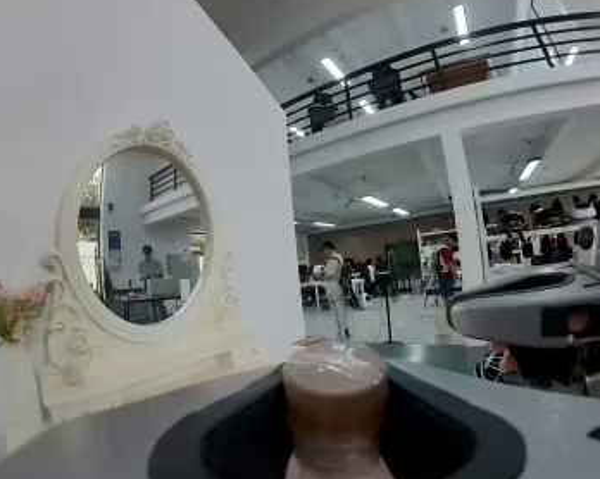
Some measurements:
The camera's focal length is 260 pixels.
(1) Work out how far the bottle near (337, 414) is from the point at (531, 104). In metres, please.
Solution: 3.32
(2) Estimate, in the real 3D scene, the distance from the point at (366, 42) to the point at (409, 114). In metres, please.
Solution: 2.57
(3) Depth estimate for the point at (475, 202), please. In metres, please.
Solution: 2.34
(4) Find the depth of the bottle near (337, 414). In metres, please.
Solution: 0.08
